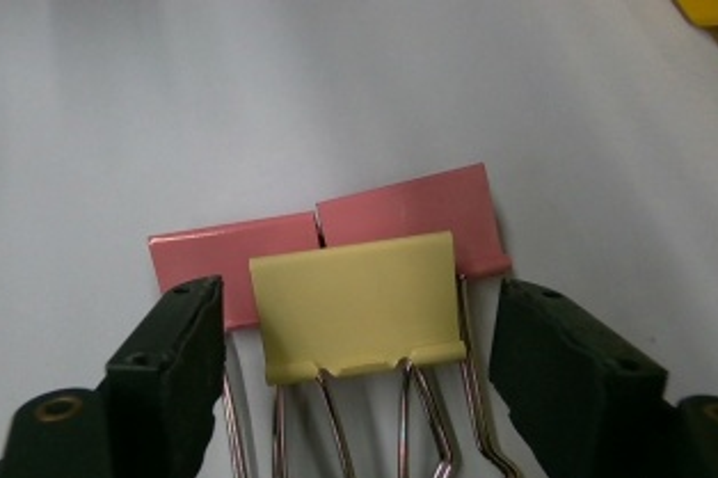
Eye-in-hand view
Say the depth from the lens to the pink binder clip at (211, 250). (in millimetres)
The camera sees the pink binder clip at (211, 250) at a depth of 118 millimetres.
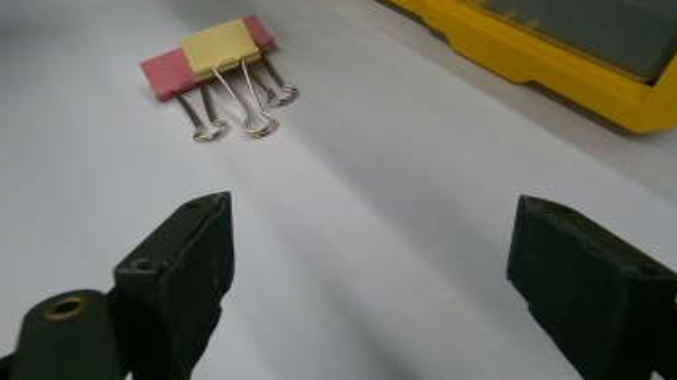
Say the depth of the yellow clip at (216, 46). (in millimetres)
The camera sees the yellow clip at (216, 46) at a depth of 237 millimetres.
